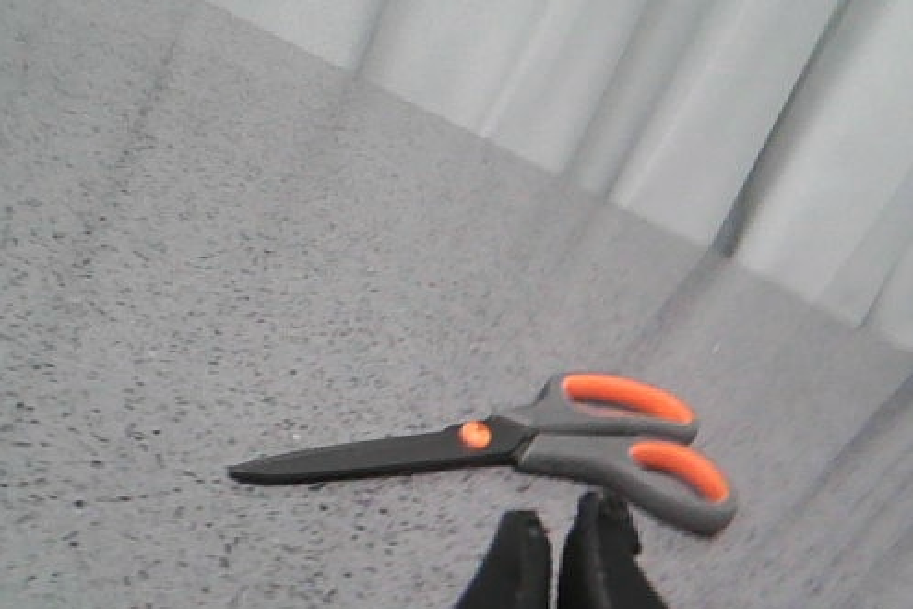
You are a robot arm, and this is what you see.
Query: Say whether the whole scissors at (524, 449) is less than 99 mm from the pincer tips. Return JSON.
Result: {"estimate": false}
